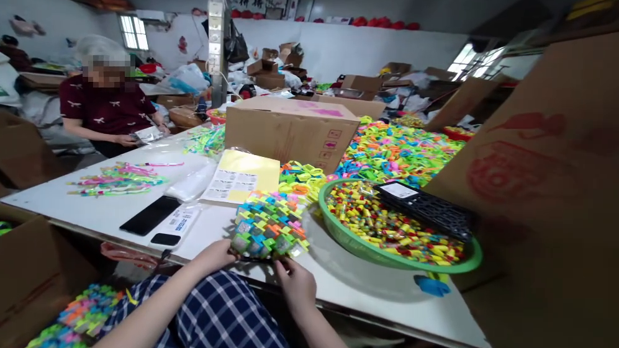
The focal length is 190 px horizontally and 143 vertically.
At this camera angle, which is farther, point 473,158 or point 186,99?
point 186,99

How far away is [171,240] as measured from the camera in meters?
0.409

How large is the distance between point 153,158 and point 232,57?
1.120 metres

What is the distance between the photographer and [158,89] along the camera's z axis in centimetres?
179.0

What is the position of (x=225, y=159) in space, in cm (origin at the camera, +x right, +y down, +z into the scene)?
(-33.5, -7.6, 71.3)

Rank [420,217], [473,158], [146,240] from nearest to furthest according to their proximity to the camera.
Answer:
[146,240] < [420,217] < [473,158]

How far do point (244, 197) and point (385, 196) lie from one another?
40.3 cm

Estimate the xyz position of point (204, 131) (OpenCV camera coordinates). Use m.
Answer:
(-0.615, -0.330, 1.015)

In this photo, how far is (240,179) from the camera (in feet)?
2.236

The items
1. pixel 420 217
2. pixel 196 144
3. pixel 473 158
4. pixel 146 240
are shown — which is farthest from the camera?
pixel 196 144

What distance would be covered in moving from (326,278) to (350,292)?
0.174ft

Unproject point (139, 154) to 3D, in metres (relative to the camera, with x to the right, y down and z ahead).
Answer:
(-0.758, -0.110, 0.706)

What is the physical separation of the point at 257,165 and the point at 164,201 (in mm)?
367

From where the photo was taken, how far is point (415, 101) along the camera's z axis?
3.996 metres

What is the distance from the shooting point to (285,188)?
74.1cm

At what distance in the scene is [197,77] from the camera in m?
1.807

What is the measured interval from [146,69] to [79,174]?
4057 millimetres

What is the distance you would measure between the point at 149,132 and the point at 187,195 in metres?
0.623

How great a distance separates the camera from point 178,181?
1.977 ft

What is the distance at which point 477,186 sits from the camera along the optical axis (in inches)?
26.10

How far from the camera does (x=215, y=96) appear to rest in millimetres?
1325

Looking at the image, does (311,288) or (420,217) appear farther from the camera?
(420,217)

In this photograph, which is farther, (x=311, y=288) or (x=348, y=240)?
(x=348, y=240)
